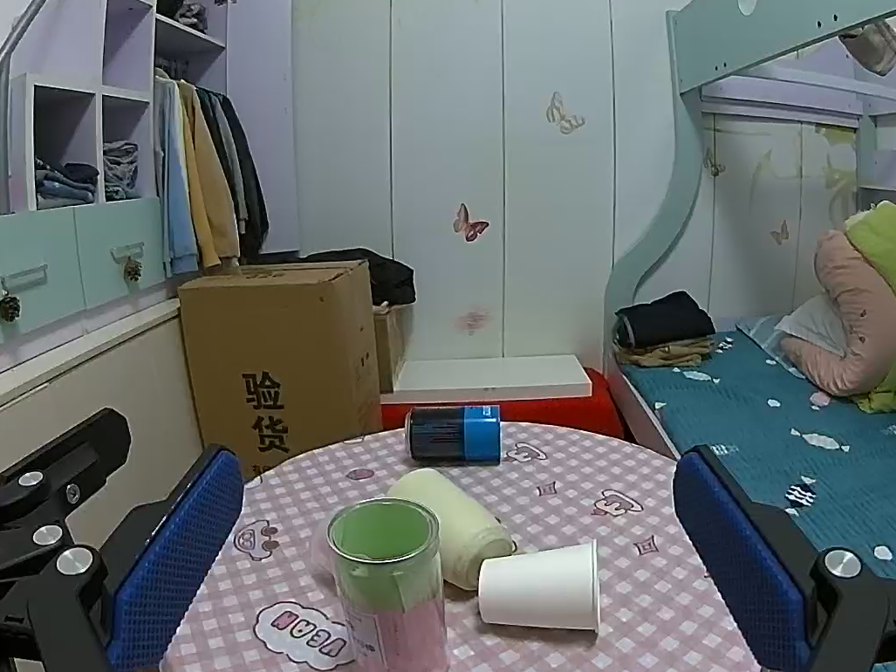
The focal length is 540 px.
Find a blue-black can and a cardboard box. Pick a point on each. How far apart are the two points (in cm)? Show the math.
Blue-black can: at (448, 434), depth: about 61.0 cm
Cardboard box: at (278, 343), depth: about 122.6 cm
Gap in the image plane: about 41.1 cm
Depth gap = 122.6 - 61.0 = 61.6 cm
Straight-line distance = sqrt(gap in the image plane^2 + depth gap^2) = sqrt(41.1^2 + 61.6^2) = 74.1 cm
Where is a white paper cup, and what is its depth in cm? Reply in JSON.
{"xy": [544, 587], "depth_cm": 33.5}
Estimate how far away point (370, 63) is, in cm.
176.4
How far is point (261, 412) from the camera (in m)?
1.28
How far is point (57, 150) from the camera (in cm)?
104.2
